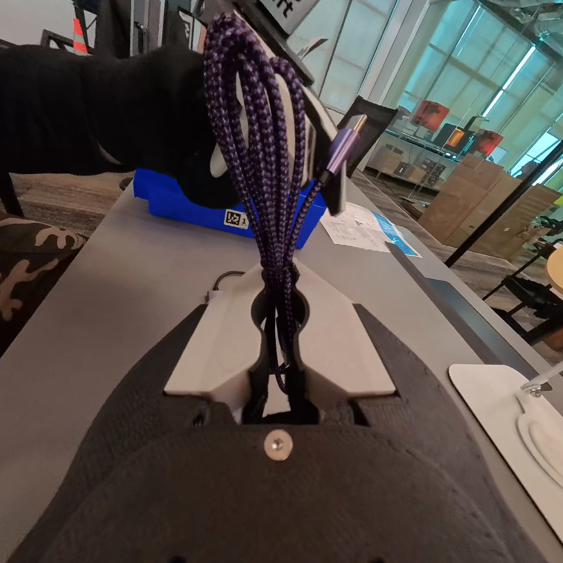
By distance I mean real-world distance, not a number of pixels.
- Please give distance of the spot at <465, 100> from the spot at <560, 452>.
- 636.2 cm
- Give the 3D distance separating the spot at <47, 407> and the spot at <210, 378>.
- ~19.2 cm
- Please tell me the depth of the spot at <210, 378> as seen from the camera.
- 6.7 cm or so.
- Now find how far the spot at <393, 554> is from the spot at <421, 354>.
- That's roughly 36.3 cm.
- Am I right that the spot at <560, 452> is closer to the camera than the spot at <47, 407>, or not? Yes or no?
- No.
